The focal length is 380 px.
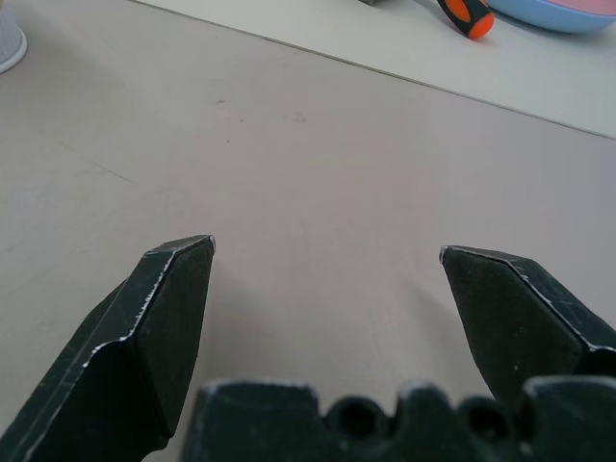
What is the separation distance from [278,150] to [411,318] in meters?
0.08

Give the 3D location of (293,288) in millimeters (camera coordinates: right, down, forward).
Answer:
(-3, 18, 120)

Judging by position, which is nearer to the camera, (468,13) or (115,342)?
(115,342)

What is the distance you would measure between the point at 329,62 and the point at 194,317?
0.17 metres

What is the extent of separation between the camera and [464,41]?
0.28 m

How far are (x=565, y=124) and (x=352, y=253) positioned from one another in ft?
0.61

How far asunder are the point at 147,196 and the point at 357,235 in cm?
7.5

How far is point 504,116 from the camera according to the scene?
0.719 ft

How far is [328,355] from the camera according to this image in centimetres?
10.9

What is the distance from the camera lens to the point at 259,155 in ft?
0.50

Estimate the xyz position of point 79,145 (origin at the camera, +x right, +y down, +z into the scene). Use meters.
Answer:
(-0.081, -0.031, 0.138)

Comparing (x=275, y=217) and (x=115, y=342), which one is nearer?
(x=115, y=342)

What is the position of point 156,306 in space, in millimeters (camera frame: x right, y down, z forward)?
(-24, 13, 62)

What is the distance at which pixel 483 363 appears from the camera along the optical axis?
8.2 cm

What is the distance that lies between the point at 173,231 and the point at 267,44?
0.436ft

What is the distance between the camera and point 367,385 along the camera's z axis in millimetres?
106

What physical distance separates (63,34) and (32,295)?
5.41 inches

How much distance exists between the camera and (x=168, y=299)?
0.220ft

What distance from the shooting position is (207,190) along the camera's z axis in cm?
13.7

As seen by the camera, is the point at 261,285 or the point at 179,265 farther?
the point at 261,285

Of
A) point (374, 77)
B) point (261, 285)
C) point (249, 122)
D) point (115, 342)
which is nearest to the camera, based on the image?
point (115, 342)

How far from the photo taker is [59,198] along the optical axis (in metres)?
0.12

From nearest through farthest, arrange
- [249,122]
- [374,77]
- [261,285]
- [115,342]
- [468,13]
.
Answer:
1. [115,342]
2. [261,285]
3. [249,122]
4. [374,77]
5. [468,13]
